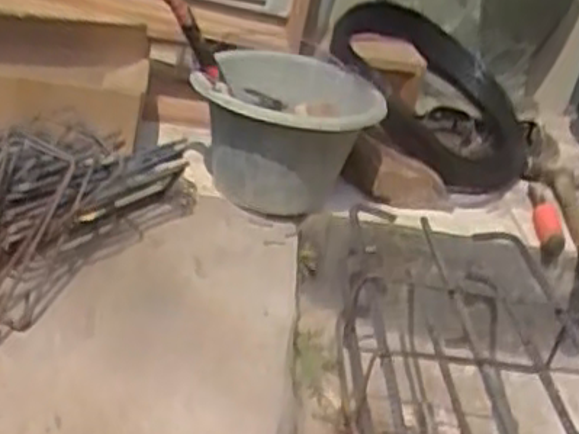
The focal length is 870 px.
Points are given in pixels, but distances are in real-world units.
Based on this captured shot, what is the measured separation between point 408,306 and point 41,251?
0.47 meters

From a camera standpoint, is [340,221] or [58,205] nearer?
[58,205]

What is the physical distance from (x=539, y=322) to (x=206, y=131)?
0.51 metres

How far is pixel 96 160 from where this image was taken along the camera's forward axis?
96.2 centimetres

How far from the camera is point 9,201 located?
0.93 metres

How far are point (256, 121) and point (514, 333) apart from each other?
0.45 meters

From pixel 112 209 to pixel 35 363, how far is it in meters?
0.21

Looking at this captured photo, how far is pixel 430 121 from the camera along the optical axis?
1332 mm

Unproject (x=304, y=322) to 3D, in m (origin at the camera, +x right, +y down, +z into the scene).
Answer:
(0.019, 0.139, 1.139)

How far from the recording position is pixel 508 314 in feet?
3.71

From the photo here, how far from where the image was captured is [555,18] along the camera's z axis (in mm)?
1318

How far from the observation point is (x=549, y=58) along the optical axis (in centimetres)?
137.8

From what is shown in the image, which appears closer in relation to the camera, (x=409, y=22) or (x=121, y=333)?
(x=121, y=333)

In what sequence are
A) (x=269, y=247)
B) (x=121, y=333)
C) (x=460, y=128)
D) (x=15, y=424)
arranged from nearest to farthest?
(x=15, y=424)
(x=121, y=333)
(x=269, y=247)
(x=460, y=128)

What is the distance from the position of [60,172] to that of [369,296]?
432 millimetres

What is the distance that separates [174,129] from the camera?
1.23 m

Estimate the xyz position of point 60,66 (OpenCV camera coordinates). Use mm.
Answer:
(-288, -190, 1080)

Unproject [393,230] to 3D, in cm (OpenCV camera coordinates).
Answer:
(13.0, 1.7, 110.5)

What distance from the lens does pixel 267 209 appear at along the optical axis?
3.787ft

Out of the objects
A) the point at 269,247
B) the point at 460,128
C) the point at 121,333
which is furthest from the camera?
the point at 460,128

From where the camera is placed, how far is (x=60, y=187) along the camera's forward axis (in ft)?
2.99

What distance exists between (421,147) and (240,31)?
0.992ft
